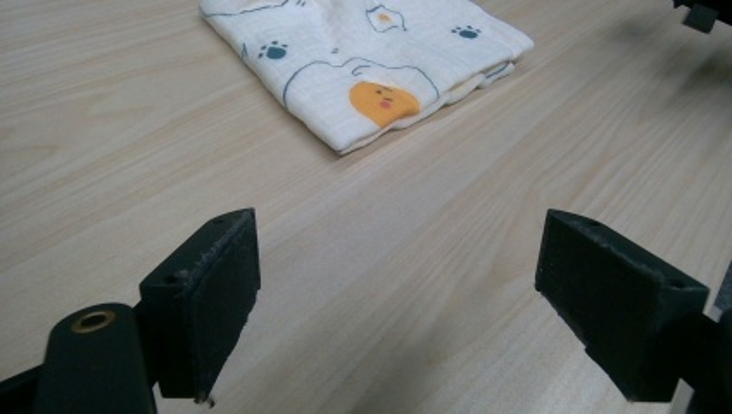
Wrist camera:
closest between the cloth near (366, 66) and the surface at (171, 169):
The surface at (171, 169)
range to the surface at (442, 363):
0.128 m
farthest of the surface at (190, 178) and the surface at (606, 259):
The surface at (190, 178)
camera depth of the surface at (66, 237):
0.139 m
lens-to-surface at (330, 169) distance:
0.172 m
depth reading for the surface at (346, 59):
0.204 m
the cloth near (366, 66) ↔ the surface at (606, 259) distance:
0.163 m
